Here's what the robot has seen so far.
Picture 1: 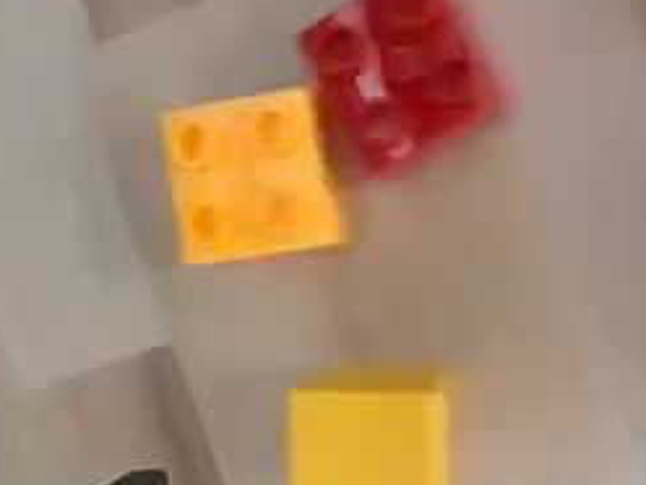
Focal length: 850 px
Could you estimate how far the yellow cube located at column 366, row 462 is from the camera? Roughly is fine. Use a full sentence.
The camera sees the yellow cube located at column 366, row 462 at a depth of 17 cm.
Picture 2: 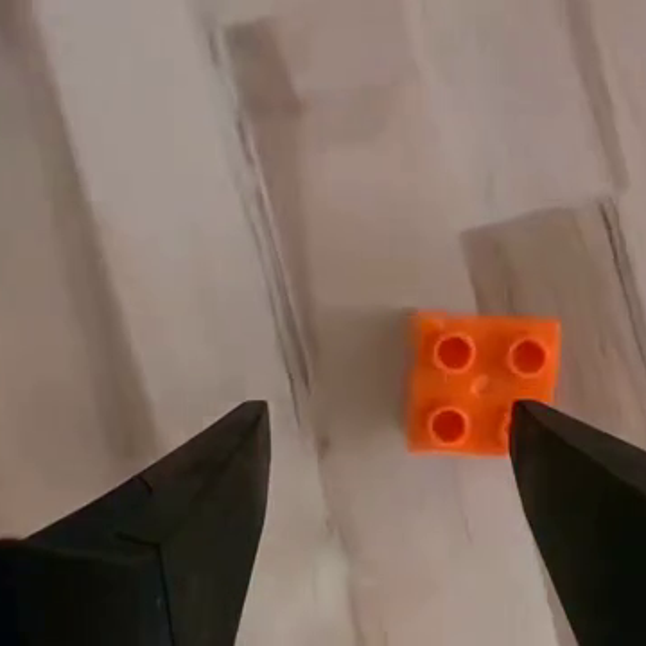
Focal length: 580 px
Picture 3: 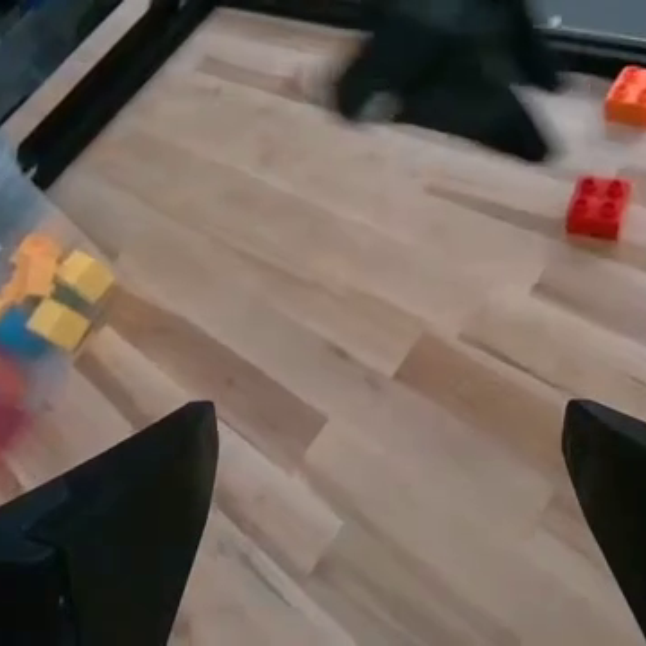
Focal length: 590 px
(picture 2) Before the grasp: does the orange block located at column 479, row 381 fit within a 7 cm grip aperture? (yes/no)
yes
